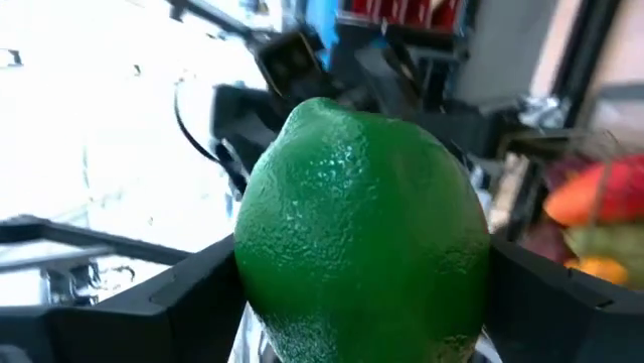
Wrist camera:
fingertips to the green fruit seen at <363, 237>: 0.042 m
